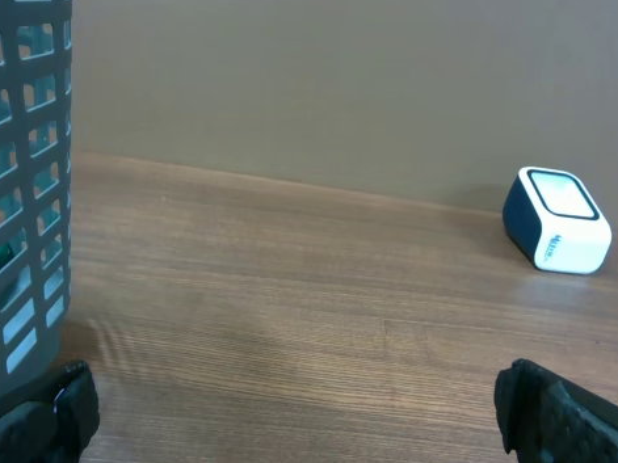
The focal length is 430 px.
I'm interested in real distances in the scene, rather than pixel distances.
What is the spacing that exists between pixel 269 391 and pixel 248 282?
12.5 centimetres

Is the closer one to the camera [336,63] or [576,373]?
[576,373]

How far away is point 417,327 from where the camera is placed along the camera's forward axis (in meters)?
0.384

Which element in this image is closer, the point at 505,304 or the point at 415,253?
the point at 505,304

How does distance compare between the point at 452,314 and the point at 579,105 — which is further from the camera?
the point at 579,105

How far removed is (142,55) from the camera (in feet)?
1.778

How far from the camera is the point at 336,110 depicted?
1.882 feet

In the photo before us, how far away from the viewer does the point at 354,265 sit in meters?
0.454

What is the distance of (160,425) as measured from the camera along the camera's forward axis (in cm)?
26.3

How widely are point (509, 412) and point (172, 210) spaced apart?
0.455 metres

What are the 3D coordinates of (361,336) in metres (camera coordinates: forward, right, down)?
(0.362, 0.044, 0.089)

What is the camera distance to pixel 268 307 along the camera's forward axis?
376 mm

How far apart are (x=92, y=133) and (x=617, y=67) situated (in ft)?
2.298

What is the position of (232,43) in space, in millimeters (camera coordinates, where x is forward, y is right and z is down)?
(534, -96, -236)

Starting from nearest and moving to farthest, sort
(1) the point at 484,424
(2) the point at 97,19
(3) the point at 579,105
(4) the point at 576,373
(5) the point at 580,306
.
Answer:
(1) the point at 484,424
(4) the point at 576,373
(5) the point at 580,306
(2) the point at 97,19
(3) the point at 579,105

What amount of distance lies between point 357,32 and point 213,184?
26.7 centimetres

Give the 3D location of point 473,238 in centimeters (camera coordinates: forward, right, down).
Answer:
(55.1, 21.1, 0.8)

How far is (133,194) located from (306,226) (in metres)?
0.214

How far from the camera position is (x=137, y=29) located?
1.727 feet

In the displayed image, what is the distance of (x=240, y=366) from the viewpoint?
314 mm

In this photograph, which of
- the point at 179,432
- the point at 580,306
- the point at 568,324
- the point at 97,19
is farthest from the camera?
the point at 97,19

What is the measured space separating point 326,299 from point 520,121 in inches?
15.18

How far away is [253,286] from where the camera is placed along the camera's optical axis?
1.308 ft
